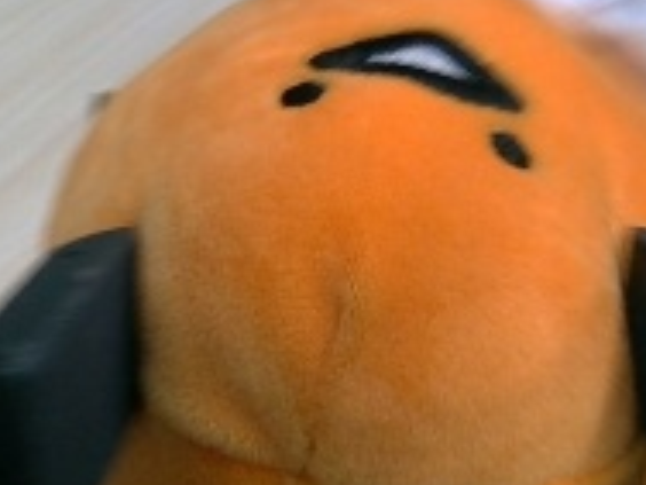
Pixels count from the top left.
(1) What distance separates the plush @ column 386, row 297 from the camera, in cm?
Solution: From the lens, the plush @ column 386, row 297 is about 7.8 centimetres away.
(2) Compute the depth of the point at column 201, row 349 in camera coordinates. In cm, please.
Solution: The point at column 201, row 349 sits 8.2 centimetres from the camera.
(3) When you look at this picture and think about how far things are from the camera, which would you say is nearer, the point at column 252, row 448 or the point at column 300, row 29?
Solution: In the depth comparison of the point at column 252, row 448 and the point at column 300, row 29, the closer one is the point at column 252, row 448.
